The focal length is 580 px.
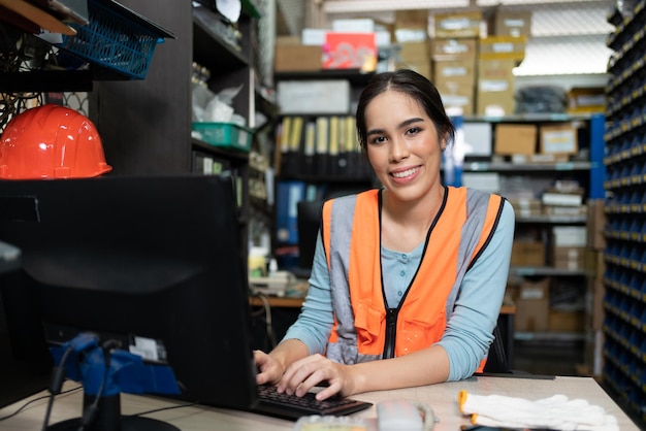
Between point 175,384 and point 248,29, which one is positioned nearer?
point 175,384

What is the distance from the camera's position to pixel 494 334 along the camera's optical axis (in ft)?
4.83

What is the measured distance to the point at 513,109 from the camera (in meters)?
4.98

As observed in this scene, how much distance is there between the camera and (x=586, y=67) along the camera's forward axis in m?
5.41

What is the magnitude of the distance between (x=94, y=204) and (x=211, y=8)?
1.71m

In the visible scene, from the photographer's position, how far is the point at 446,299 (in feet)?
4.35

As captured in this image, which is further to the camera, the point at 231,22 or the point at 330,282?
the point at 231,22

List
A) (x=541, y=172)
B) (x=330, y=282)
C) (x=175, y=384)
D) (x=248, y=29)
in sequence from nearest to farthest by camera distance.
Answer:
1. (x=175, y=384)
2. (x=330, y=282)
3. (x=248, y=29)
4. (x=541, y=172)

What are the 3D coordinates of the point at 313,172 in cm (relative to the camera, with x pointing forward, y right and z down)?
(446, -8, -33)

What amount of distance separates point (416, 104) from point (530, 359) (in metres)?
3.53

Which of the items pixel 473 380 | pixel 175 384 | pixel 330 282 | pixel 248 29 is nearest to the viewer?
pixel 175 384

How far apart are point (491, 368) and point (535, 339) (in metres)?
3.87

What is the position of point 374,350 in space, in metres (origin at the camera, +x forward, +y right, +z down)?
(1.34, 0.12, 0.31)

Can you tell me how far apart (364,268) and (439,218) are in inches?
8.5

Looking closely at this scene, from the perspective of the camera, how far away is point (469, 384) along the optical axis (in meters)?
1.13

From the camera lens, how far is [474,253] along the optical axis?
1.32 meters

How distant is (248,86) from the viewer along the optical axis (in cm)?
280

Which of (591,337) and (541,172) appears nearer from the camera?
(591,337)

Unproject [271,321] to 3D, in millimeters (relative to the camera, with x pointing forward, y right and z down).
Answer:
(2516, -222, 461)

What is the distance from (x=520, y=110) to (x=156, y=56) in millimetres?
3953

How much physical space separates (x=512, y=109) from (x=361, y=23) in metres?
1.51

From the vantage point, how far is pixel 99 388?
759 mm

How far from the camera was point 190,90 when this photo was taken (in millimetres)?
2020
